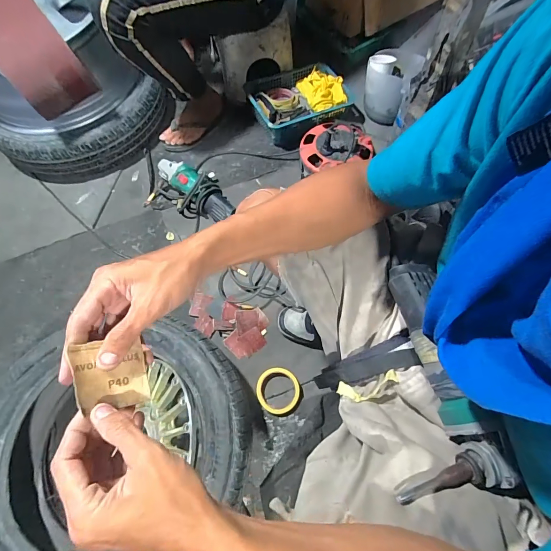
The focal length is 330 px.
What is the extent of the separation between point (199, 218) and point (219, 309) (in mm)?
280

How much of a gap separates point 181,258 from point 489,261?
0.825 feet

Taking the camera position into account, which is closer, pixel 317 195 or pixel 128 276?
pixel 128 276

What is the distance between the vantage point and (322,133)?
36.57 inches

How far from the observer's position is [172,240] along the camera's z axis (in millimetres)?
926

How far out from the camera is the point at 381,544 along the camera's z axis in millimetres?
265

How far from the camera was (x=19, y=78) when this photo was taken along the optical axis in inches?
29.74

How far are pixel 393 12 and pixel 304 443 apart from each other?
4.275 feet

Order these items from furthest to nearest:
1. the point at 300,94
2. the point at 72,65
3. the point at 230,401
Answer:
1. the point at 300,94
2. the point at 72,65
3. the point at 230,401

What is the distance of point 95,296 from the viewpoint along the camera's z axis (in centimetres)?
29.0

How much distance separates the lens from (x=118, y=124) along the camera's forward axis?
942mm

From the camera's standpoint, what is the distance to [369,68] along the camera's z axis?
0.944 metres

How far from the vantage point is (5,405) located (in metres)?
0.616

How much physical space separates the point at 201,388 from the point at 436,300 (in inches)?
18.21

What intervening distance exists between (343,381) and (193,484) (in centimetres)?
28.6

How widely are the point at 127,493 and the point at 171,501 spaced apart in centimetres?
3.2

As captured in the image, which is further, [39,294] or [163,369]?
[39,294]

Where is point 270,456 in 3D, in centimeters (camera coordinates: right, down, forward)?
(-1.1, 38.4, 69.6)

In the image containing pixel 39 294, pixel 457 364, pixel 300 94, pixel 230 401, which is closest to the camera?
pixel 457 364

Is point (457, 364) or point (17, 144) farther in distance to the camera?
point (17, 144)

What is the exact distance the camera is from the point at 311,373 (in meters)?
0.760

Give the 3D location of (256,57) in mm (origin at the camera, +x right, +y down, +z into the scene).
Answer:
(-56, -653, 987)

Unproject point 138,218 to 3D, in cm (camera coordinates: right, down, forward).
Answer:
(-40.3, -16.8, 96.8)
